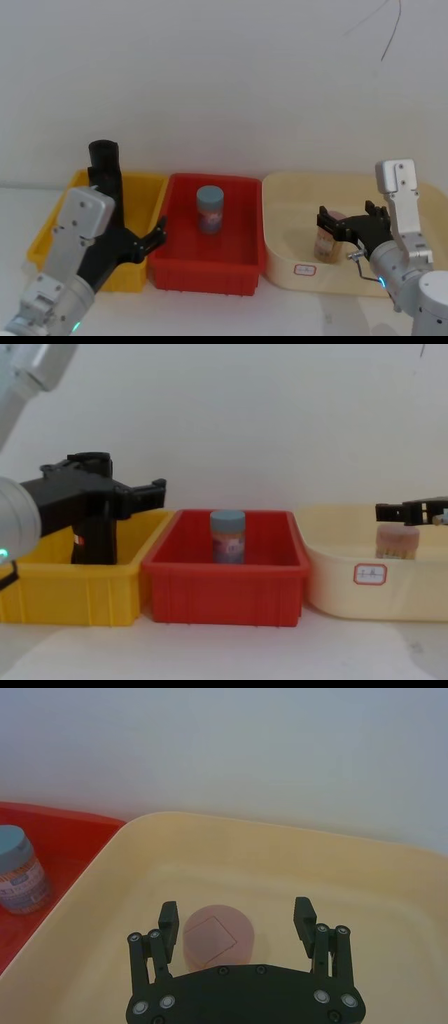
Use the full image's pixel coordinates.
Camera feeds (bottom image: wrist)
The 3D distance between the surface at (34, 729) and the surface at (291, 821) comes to 30.6 centimetres.
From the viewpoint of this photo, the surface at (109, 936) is 26.5 centimetres away.
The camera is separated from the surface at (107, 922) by 26.5 centimetres.
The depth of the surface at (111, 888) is 26.5 centimetres.
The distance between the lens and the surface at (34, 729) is 30.6 centimetres.
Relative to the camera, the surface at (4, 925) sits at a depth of 27.6 centimetres.
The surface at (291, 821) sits 30.6 centimetres from the camera.
